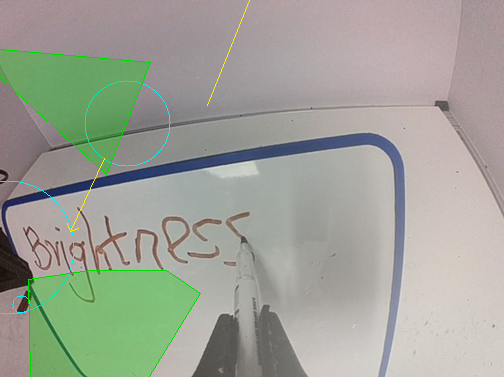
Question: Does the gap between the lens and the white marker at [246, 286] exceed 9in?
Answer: Nope

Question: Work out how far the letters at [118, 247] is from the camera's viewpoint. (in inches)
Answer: 6.1in from the camera.

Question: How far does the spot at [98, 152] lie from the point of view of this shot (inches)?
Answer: 23.9in.

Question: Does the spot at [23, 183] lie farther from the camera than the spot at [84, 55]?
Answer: Yep

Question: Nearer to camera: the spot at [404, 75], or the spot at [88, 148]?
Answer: The closer one is the spot at [404, 75].

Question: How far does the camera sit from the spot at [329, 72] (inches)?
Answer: Roughly 18.9in.

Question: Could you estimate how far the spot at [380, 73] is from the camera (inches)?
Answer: The depth is 17.9in.

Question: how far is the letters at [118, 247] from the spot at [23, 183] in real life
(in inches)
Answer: Looks like 29.4in.

